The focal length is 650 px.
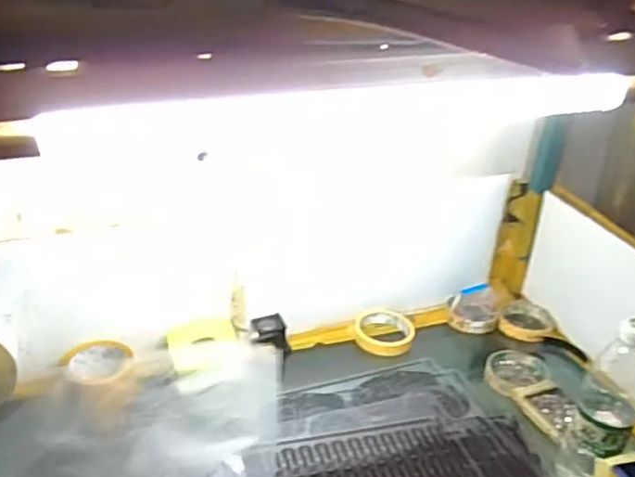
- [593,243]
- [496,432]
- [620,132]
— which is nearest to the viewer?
[496,432]

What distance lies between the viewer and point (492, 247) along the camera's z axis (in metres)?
1.16

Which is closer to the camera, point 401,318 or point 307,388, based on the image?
point 307,388

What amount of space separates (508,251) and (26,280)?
80.9 cm

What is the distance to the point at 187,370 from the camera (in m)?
0.91

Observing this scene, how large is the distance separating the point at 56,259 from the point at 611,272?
79.5 cm

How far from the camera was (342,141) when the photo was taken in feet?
3.96

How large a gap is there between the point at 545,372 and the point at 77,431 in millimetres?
673

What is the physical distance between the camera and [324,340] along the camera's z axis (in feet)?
3.45

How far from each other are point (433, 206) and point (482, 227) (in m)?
0.09

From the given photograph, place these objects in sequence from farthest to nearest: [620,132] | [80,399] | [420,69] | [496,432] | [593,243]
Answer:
[620,132] > [593,243] > [496,432] > [80,399] > [420,69]

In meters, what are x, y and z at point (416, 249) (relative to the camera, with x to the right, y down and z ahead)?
(0.165, 0.019, 1.126)

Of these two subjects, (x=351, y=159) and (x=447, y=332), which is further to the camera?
(x=351, y=159)

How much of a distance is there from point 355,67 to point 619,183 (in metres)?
0.85

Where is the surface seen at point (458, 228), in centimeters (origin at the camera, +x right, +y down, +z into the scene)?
(23.4, -1.6, 113.0)

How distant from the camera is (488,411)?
3.118ft

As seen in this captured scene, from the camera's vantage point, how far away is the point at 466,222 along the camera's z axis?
112.9cm

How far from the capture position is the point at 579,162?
1.26m

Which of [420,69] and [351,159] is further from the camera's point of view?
[351,159]

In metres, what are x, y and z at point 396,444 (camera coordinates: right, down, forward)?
(0.102, 0.268, 0.861)

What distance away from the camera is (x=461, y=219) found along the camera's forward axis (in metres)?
1.13

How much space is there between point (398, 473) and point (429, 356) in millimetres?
262

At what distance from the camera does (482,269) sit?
116.1 cm
